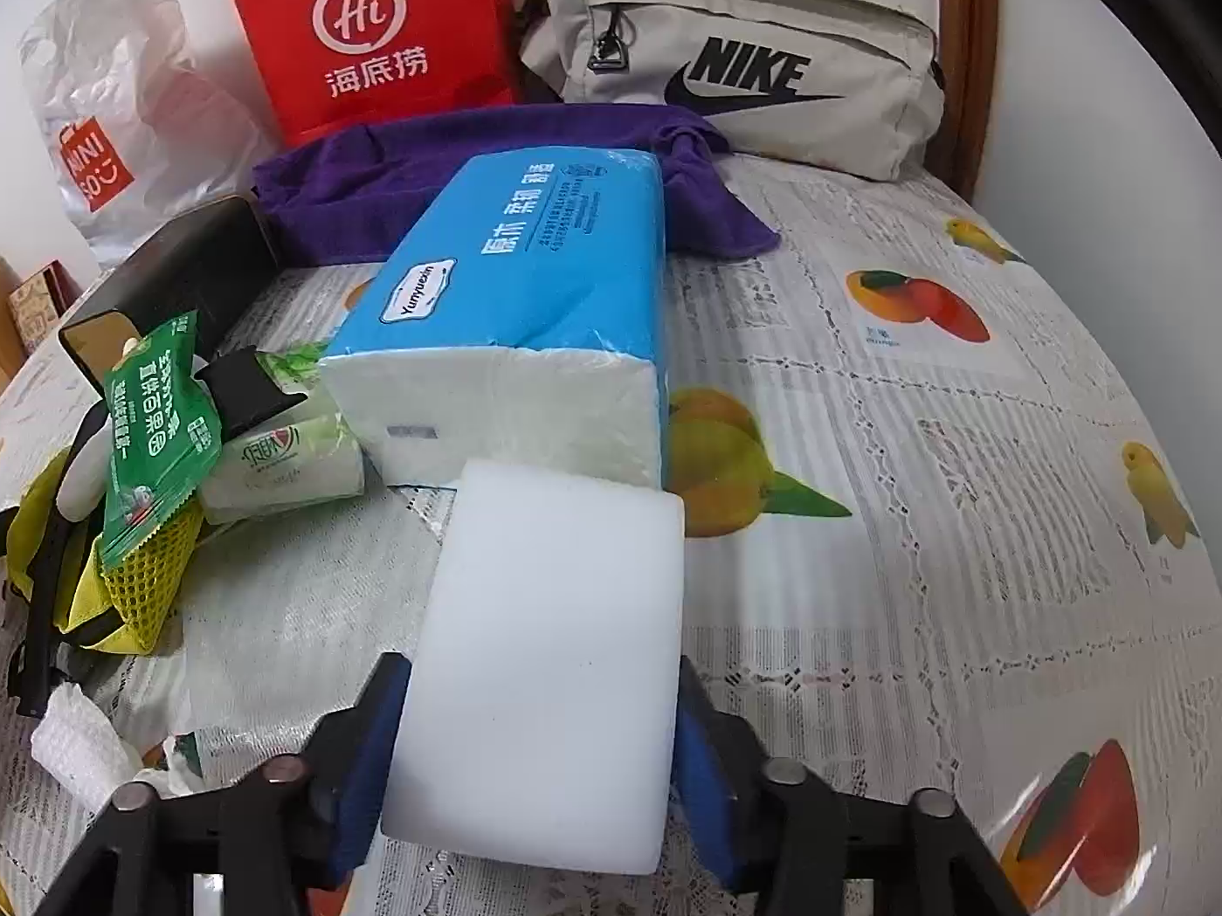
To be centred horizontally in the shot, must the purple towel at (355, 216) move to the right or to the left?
Right.
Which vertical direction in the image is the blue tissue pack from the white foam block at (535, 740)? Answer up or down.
Up.
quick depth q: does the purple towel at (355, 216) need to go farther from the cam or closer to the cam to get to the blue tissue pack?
Closer.
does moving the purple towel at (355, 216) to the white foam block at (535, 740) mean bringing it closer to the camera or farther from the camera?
Closer.
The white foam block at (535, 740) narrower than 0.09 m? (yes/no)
Yes.
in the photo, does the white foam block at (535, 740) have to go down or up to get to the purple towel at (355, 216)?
Up.
